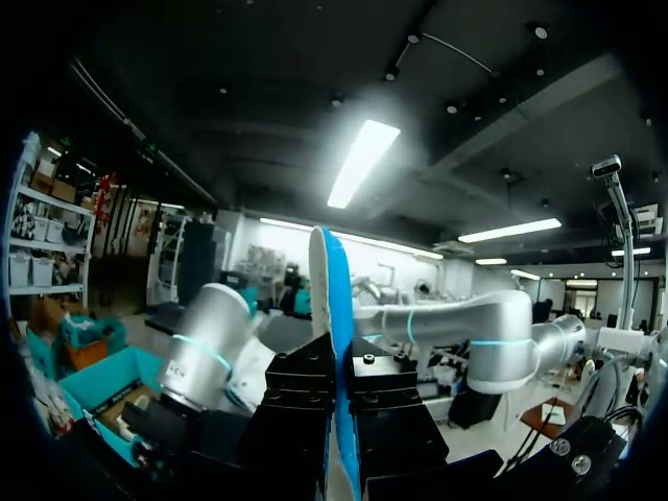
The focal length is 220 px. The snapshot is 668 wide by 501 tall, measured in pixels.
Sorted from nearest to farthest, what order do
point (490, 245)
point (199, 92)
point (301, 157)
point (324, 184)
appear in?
point (199, 92) → point (301, 157) → point (324, 184) → point (490, 245)

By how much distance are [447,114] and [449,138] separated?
28.5cm

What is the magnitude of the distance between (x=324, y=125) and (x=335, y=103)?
430 millimetres

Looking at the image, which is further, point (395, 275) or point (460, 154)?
point (395, 275)

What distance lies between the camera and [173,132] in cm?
233.2

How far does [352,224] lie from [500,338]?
460.3 centimetres

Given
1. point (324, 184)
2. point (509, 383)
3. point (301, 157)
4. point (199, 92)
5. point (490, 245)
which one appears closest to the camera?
point (509, 383)

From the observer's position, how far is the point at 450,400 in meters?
1.542

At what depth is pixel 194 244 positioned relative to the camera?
1557mm

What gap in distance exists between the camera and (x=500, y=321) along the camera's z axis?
0.279 m

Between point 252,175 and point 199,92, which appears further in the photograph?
point 252,175

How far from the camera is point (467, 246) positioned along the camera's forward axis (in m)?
4.693

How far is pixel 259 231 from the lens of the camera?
488.4cm

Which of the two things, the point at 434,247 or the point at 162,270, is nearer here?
the point at 162,270

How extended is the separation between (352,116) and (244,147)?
6.242 feet

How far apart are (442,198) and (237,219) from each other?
14.241 feet

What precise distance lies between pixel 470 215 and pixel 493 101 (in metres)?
2.643

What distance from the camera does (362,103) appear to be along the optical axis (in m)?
1.925

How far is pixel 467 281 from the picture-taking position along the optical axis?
4.934 m

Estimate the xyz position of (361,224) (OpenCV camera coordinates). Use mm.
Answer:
(465, -702, 4814)

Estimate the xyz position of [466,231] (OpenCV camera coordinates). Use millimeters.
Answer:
(2646, -541, 4106)

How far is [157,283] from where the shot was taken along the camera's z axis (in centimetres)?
323.2

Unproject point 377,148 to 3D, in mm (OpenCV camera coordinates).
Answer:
(344, -1009, 1870)
